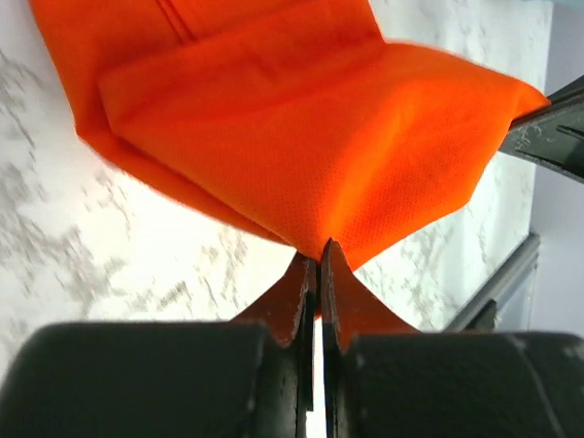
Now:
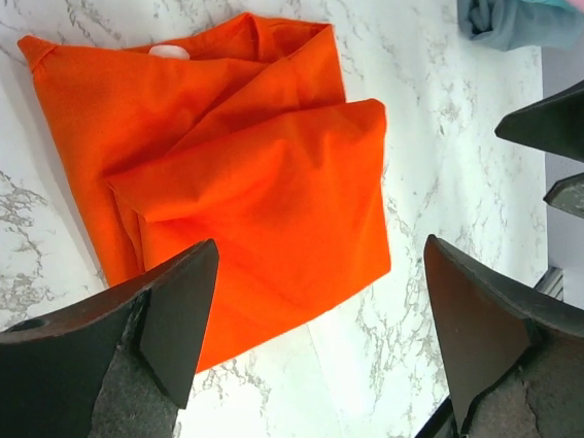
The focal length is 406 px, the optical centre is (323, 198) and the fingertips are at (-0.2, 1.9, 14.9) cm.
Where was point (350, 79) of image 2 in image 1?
[374, 2]
